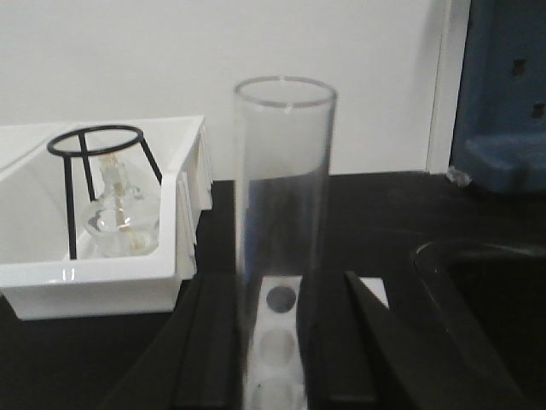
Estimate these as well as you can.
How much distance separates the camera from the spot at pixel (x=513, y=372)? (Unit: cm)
28.5 cm
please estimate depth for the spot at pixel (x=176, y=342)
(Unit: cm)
8.1 cm
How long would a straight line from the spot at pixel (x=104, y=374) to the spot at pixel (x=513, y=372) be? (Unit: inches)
11.0 in
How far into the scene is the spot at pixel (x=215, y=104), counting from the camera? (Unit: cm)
54.9 cm
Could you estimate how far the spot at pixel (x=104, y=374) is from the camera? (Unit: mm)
299 mm
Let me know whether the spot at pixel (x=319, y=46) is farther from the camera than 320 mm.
Yes
